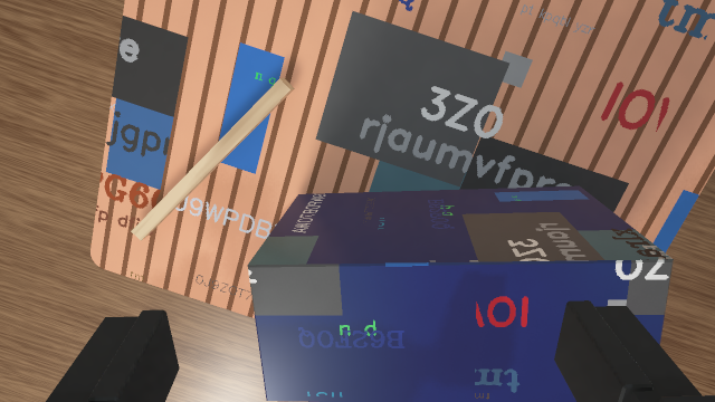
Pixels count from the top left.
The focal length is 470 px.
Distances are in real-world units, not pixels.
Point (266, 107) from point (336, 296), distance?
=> 12.7 cm.
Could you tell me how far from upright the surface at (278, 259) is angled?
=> 1°.
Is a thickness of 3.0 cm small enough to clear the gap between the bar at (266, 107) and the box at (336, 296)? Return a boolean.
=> True
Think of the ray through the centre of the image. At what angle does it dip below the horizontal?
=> 71°.
